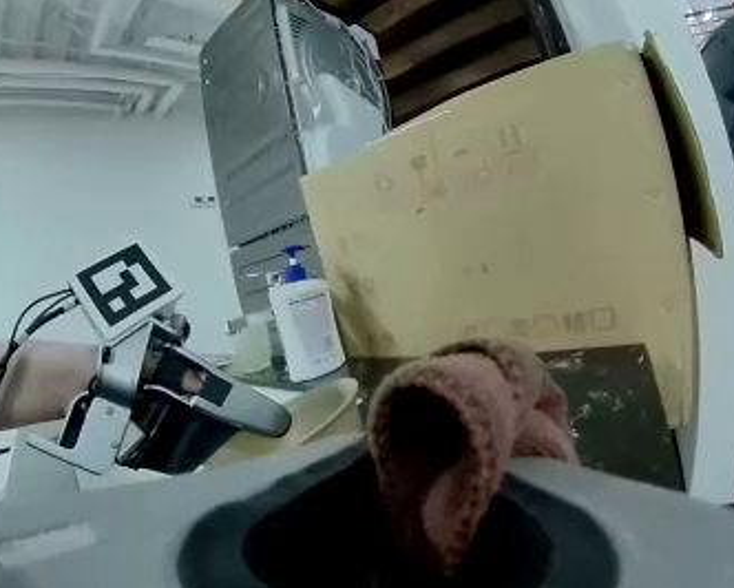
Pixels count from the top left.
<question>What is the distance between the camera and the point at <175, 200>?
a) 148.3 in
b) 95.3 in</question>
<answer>b</answer>
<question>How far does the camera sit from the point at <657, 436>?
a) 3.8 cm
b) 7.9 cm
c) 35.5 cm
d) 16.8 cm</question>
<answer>d</answer>
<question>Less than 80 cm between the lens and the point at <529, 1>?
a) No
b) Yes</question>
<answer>a</answer>
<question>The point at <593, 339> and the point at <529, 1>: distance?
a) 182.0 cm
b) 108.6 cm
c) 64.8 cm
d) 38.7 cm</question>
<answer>a</answer>
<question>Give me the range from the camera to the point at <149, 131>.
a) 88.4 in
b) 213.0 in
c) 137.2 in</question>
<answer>a</answer>
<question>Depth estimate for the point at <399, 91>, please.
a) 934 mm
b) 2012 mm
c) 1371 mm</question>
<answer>b</answer>
